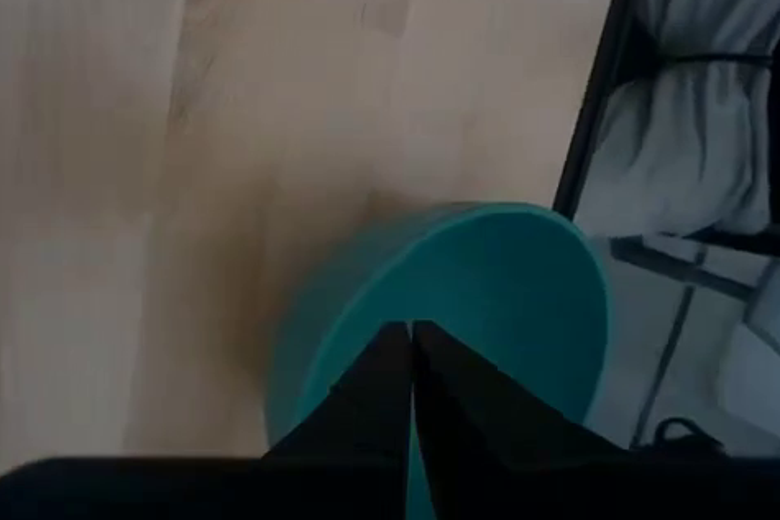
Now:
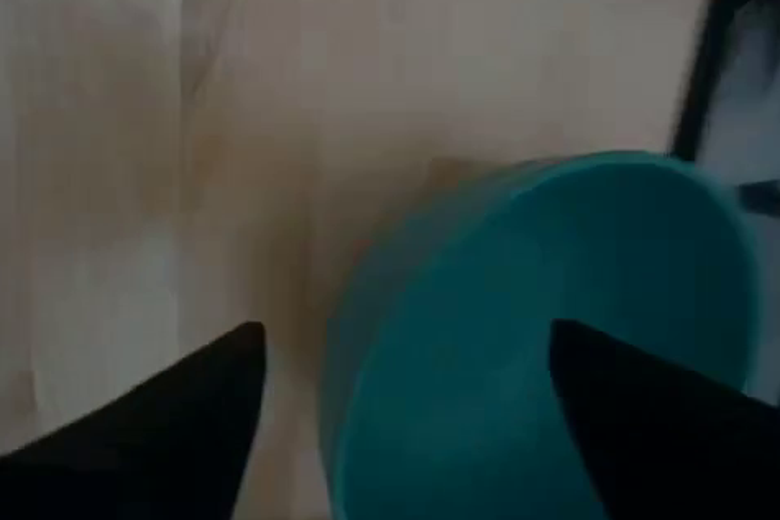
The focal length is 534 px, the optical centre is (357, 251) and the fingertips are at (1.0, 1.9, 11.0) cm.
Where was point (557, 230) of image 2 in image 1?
[464, 262]
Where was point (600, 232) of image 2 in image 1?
[498, 266]
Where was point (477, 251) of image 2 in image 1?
[399, 274]
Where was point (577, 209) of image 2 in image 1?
[481, 246]
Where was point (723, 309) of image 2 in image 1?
[589, 334]
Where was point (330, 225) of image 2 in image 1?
[280, 242]
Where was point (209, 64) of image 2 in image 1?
[195, 95]
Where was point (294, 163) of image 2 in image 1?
[255, 186]
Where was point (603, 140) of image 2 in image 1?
[503, 191]
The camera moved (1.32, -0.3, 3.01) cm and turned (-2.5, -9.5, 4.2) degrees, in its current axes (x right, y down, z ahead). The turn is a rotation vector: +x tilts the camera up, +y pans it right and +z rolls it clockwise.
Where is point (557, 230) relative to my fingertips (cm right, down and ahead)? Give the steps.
Match in image 1: (464, 262)
Lens distortion: small
Corrected for the turn = (464, 262) rotated by (2.5, 9.5, -4.2) degrees = (560, 227)
Disparity in x = 560 - 557 = 3 px, too small to triangulate
Depth: about 19.1 cm
Right of the camera = (x - centre x) * depth / focal length = (557 - 357) * 19.1 / 534 = 7.2 cm
Down from the camera = (y - centre y) * depth / focal length = (230 - 251) * 19.1 / 534 = -0.8 cm
From the fingertips = (right, down, depth) - fingertips = (7.2, -0.8, 19.1) - (1.0, 1.9, 11.0) = (6.2, -2.7, 8.1) cm
Between the fingers? no
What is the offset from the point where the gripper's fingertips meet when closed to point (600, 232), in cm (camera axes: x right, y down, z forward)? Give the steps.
Match in image 1: (498, 266)
Lens distortion: small
Corrected for the turn = (498, 266) rotated by (2.5, 9.5, -4.2) degrees = (598, 228)
Disparity in y = 228 - 232 = -4 px, too small to triangulate
Depth: about 18.5 cm
Right of the camera = (x - centre x) * depth / focal length = (600 - 357) * 18.5 / 534 = 8.4 cm
Down from the camera = (y - centre y) * depth / focal length = (232 - 251) * 18.5 / 534 = -0.7 cm
From the fingertips = (right, down, depth) - fingertips = (8.4, -0.7, 18.5) - (1.0, 1.9, 11.0) = (7.4, -2.6, 7.5) cm
Between the fingers? no
